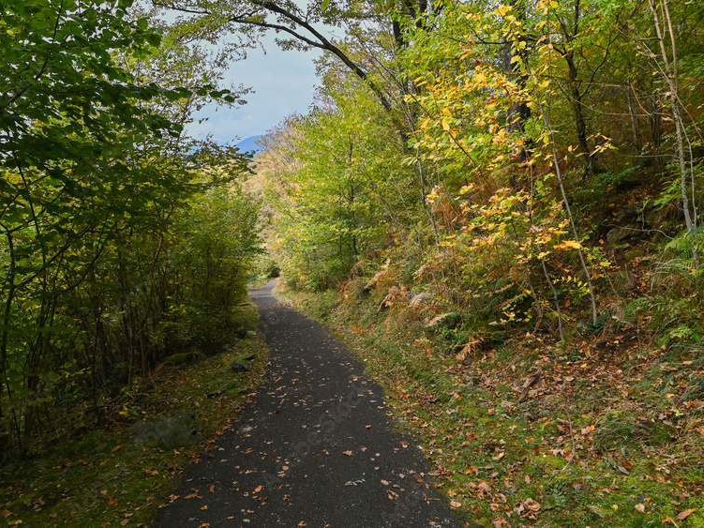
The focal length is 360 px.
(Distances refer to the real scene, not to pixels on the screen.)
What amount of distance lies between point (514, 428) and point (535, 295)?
2.62 meters

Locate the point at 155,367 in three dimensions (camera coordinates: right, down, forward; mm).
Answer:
(-4554, 2396, 8596)

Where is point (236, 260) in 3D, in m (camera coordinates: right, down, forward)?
(-3.42, -0.11, 10.96)

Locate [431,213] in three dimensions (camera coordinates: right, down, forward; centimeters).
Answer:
(188, -119, 849)

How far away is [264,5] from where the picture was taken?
11.1m

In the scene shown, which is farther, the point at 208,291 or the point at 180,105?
the point at 208,291

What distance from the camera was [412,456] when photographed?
4.69 m

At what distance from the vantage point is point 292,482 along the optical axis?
4.39 meters

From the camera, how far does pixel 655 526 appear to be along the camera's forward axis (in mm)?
2820

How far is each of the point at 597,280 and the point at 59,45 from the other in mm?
7862

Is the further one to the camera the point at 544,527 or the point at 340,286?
the point at 340,286

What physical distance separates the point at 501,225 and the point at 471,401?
108 inches

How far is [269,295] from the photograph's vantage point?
28.5 m

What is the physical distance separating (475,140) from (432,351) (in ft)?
14.5

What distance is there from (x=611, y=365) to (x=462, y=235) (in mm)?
2959

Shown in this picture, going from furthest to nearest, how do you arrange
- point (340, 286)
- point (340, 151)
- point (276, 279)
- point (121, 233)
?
point (276, 279) → point (340, 286) → point (340, 151) → point (121, 233)

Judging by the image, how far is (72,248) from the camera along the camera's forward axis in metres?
4.60

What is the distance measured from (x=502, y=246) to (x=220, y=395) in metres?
6.21

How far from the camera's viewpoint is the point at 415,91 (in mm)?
8593

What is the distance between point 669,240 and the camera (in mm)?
5596

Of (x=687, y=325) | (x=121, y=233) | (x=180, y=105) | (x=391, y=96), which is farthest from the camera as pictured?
(x=391, y=96)

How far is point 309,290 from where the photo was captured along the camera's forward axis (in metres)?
20.7

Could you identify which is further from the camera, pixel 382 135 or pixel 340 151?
pixel 340 151
